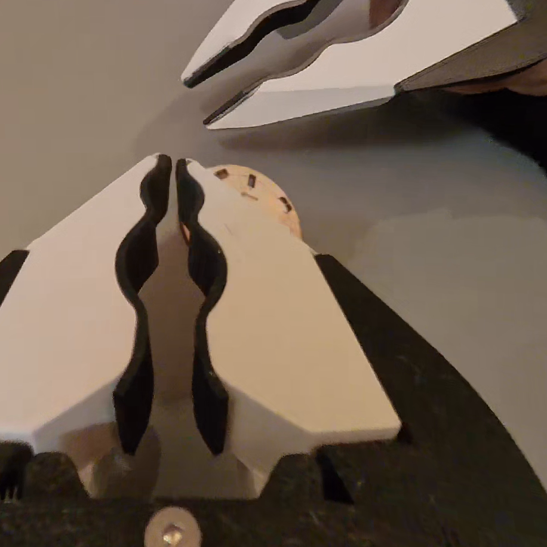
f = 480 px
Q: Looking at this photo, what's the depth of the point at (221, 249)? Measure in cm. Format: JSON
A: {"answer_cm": 10}
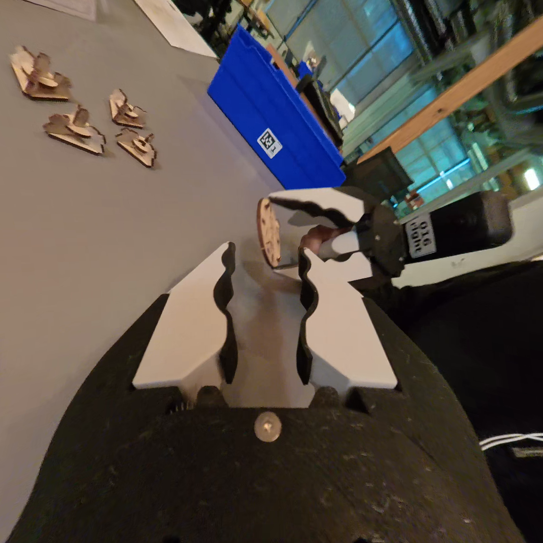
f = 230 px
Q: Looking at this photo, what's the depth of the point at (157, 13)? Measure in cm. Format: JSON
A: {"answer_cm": 40}
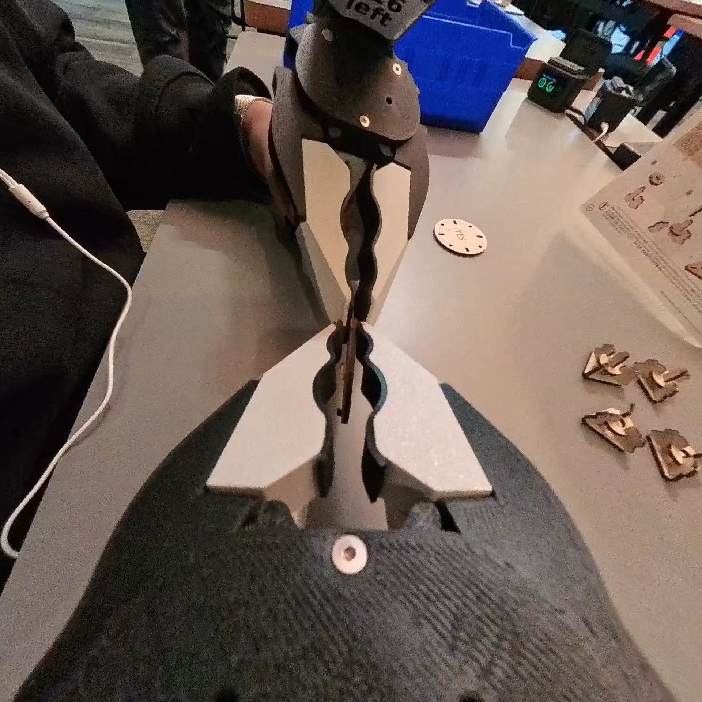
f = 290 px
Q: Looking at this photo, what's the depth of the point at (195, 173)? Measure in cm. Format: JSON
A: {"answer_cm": 24}
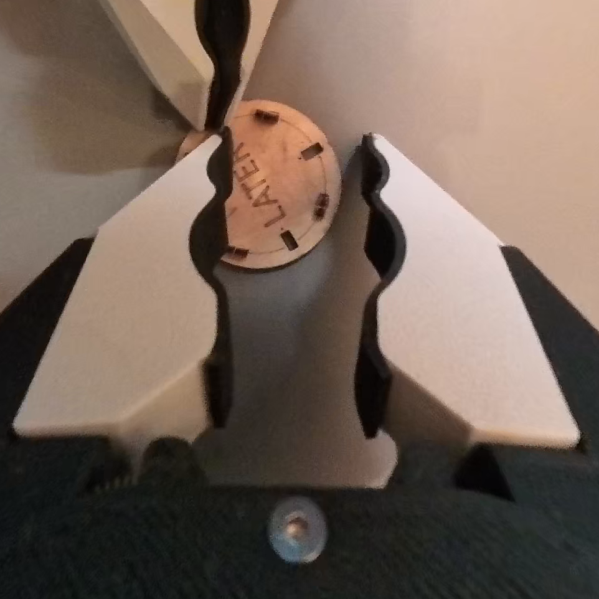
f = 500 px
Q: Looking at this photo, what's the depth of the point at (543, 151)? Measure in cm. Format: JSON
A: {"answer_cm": 15}
